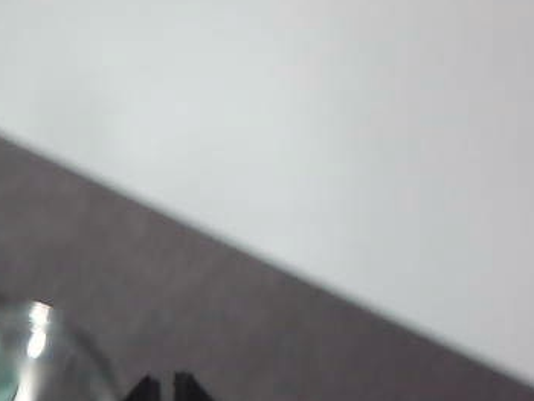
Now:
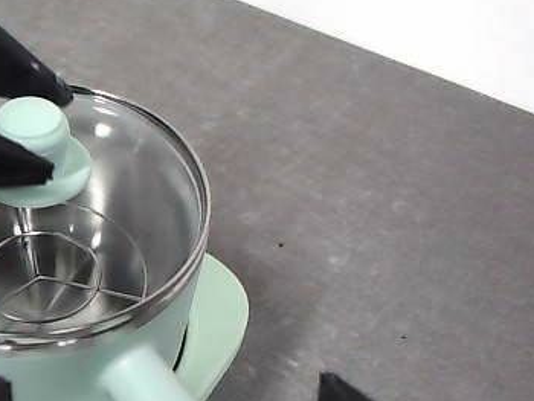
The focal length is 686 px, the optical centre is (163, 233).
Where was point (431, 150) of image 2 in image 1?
[337, 364]
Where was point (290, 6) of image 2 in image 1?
[215, 221]
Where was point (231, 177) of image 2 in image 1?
hidden
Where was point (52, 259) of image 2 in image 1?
out of view
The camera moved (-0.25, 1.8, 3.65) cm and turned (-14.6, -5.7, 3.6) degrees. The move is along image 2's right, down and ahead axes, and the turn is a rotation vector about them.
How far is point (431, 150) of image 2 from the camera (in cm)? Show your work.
Match in image 1: (337, 364)
Lens distortion: small
Corrected for the turn = (337, 364) rotated by (14.6, 5.7, -3.6) degrees = (412, 175)
Parallax in y = 175 − 150 = 25 px
Pixels from centre = 175 − 233 = -58 px
Depth = (focal length × move down − pixels from centre × move ahead) / parallax = (686 × 1.8 − (-58) × 3.65) / 25 = (1234.8 − (-211.7)) / 25 = 1446.5 / 25 = 57.9 cm
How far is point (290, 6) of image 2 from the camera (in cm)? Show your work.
Match in image 1: (215, 221)
Lens distortion: small
Corrected for the turn = (215, 221) rotated by (14.6, 5.7, -3.6) degrees = (282, 34)
Parallax in y = 34 − 6 = 28 px
Pixels from centre = 34 − 233 = -199 px
Depth = (focal length × move down − pixels from centre × move ahead) / parallax = (686 × 1.8 − (-199) × 3.65) / 28 = (1234.8 − (-726.35)) / 28 = 1961.15 / 28 = 70.0 cm
